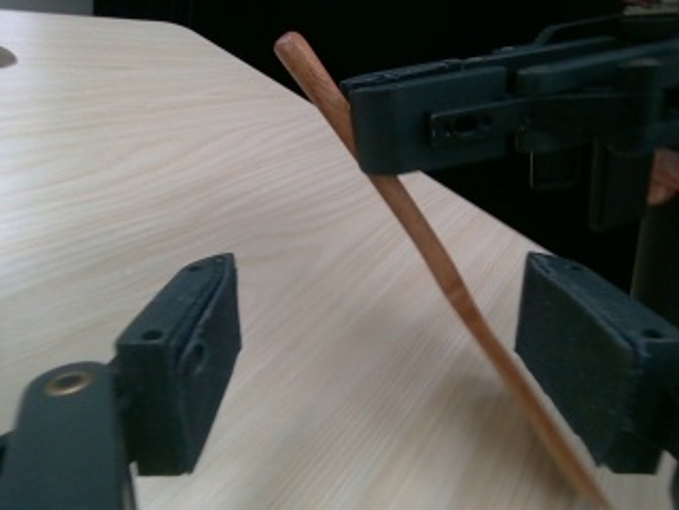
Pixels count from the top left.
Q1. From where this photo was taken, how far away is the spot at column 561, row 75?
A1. 114 mm

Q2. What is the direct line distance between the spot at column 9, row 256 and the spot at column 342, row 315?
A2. 155 mm

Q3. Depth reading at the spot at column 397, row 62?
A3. 1102 mm

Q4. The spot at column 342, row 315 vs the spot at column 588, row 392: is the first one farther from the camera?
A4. yes

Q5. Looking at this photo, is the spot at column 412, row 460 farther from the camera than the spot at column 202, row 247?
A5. no

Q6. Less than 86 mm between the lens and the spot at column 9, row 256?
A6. no

